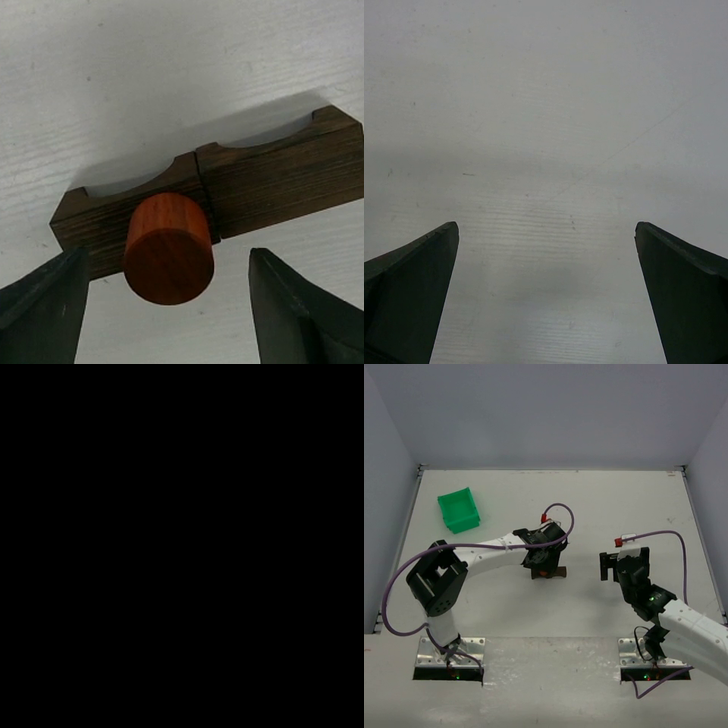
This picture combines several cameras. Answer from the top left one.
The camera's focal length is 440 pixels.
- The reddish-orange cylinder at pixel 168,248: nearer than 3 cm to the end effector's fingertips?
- Yes
